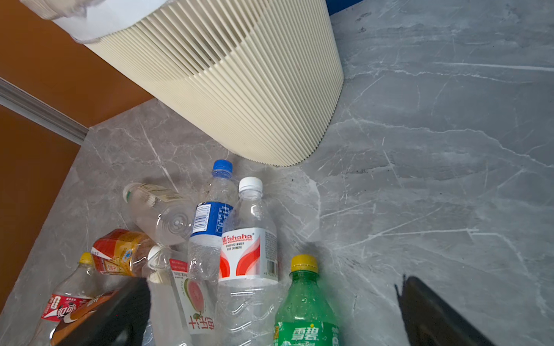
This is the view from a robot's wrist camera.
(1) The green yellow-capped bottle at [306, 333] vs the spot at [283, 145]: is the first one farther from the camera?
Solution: no
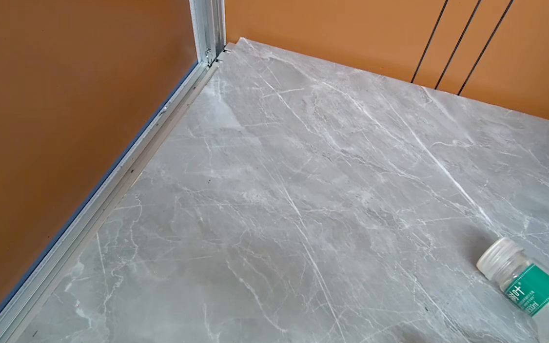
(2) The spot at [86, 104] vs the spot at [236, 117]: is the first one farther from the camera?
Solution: no
